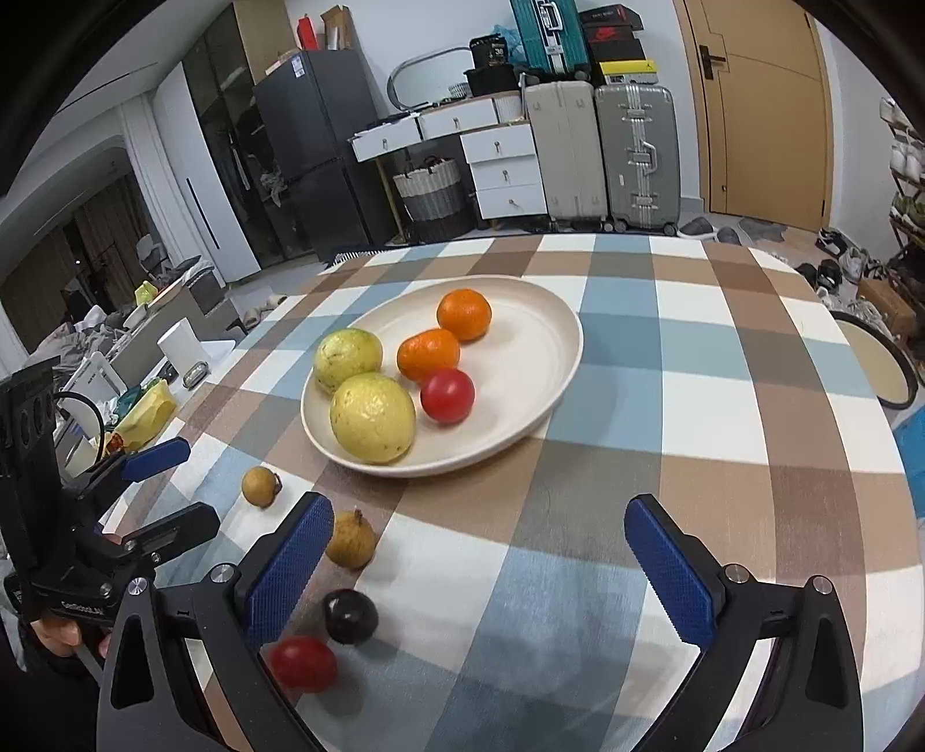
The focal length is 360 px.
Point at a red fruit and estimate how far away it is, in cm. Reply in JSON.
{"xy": [304, 663], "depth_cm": 10.9}
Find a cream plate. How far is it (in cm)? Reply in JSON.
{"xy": [538, 360], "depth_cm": 24.6}
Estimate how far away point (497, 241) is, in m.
0.445
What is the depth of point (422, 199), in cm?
176.6
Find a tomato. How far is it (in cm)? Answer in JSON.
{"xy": [446, 394], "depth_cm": 20.8}
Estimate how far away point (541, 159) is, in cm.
146.9
